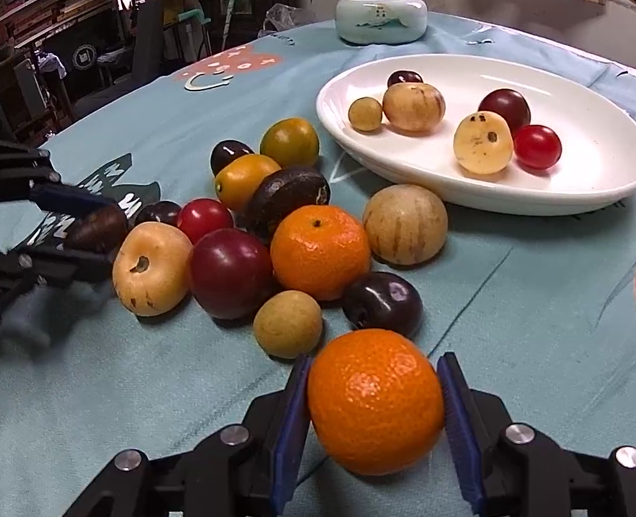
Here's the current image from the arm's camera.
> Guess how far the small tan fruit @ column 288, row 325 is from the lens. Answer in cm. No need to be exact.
Roughly 14 cm from the viewpoint.
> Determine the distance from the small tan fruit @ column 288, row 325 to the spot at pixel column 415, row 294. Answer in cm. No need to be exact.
Somewhere around 5 cm.
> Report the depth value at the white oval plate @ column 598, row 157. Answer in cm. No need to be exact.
Close to 22 cm.
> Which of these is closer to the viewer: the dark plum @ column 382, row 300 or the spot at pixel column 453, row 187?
The dark plum @ column 382, row 300 sits closer.
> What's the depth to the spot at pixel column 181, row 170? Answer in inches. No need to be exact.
Close to 11 in.
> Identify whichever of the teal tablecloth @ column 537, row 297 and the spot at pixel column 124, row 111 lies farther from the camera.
the spot at pixel column 124, row 111
